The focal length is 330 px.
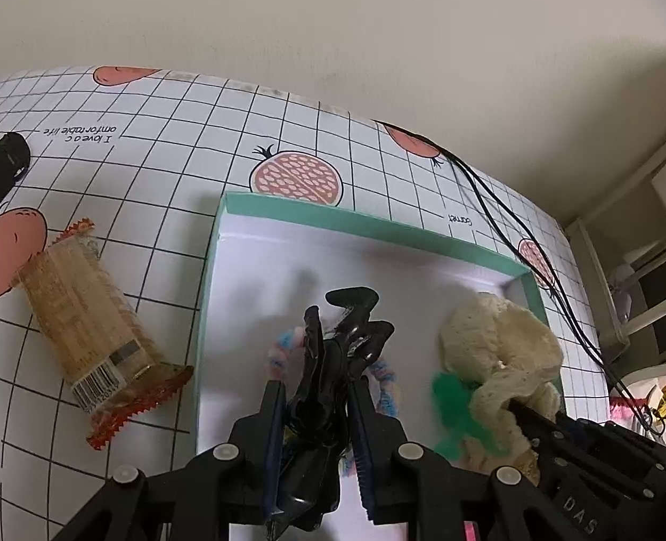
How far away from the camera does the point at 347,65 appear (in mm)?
291

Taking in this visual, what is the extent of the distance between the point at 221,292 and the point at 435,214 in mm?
184

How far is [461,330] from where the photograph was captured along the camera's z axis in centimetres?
18.0

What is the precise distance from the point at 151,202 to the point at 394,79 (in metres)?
0.273

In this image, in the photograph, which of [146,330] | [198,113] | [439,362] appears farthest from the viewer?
[198,113]

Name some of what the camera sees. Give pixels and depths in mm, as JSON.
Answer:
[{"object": "tray", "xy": [347, 218], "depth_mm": 177}]

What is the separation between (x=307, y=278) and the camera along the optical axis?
0.176m

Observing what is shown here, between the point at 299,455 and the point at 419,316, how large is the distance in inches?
4.84

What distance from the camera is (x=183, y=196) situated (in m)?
0.178

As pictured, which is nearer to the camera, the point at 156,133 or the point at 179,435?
the point at 179,435

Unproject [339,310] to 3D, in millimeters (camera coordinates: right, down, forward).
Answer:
(4, 21, 171)

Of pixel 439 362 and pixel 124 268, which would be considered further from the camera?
pixel 439 362

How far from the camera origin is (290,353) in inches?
5.43

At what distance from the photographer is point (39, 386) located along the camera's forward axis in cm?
9.7

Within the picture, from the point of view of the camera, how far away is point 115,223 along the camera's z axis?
0.153 m

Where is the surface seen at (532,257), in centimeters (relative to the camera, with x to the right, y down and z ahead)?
(21.2, -2.0, 30.3)

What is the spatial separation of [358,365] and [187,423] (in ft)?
0.257

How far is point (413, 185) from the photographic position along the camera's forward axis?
269 millimetres
